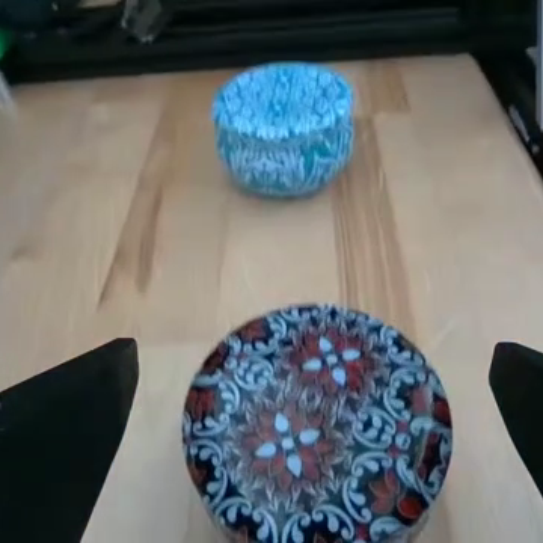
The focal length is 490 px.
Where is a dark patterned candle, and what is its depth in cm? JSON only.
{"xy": [317, 418], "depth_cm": 10.7}
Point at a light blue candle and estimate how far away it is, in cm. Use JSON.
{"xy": [285, 127], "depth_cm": 19.9}
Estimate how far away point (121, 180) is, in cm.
24.7
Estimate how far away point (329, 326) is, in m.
0.124
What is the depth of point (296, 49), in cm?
31.2
